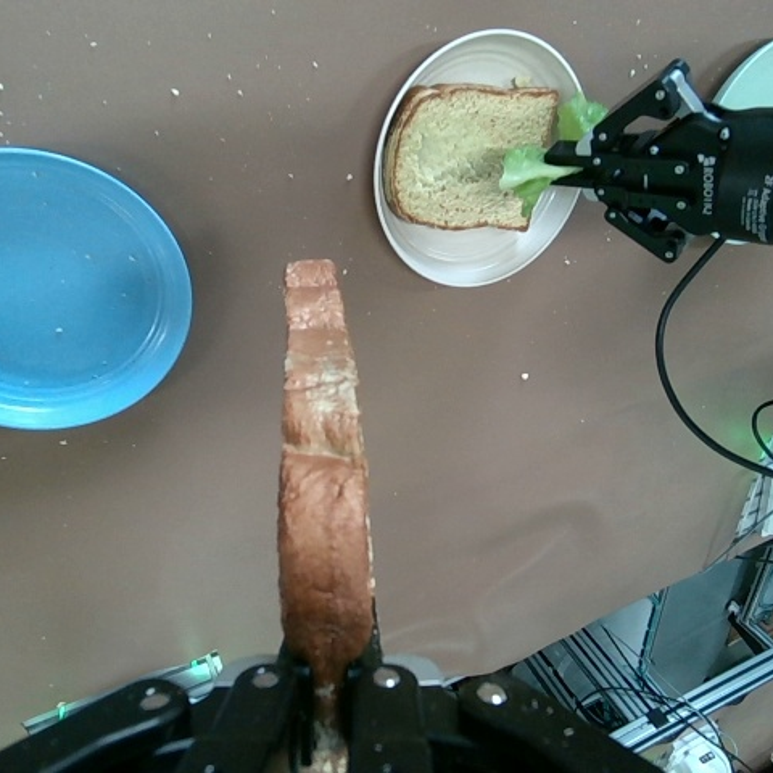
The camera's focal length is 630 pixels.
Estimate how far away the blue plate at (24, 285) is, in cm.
43.6
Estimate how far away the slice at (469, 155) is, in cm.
47.1
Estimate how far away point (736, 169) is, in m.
0.350
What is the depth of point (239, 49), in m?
0.409
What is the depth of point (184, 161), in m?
0.429
